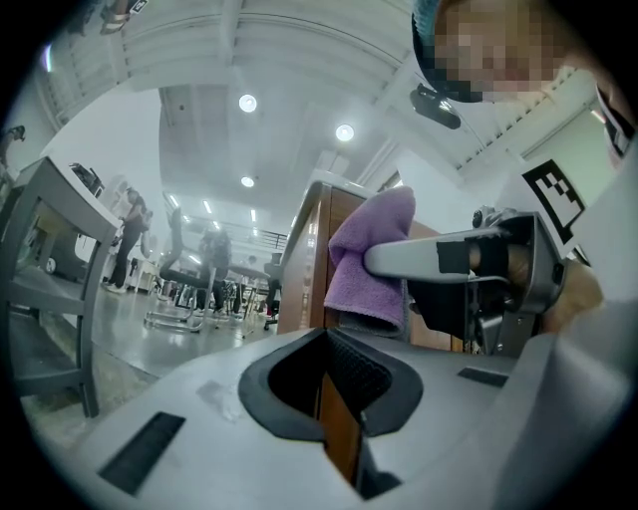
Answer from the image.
I need to know: is the surface at [313, 252] over 0.9 feet from the camera? Return JSON.
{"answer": false}
Which is further into the scene, the surface at [278, 218] or the surface at [298, 151]? Return JSON.
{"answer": "surface at [278, 218]"}
What's the distance to the surface at [383, 152] from the camera position in feet? Return JSON.
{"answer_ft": 12.5}
